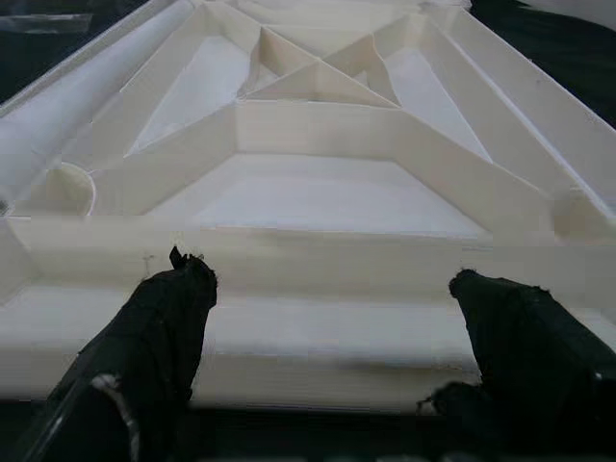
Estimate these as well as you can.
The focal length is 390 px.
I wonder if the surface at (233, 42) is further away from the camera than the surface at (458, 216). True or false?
true
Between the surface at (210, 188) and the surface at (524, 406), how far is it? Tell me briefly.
About 16.2cm.
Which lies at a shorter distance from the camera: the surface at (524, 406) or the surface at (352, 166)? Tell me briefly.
That would be the surface at (524, 406).
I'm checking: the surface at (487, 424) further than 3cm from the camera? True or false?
true
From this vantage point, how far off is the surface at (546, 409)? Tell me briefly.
It's about 6.7cm away.
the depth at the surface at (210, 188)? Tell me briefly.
Approximately 19.6cm.
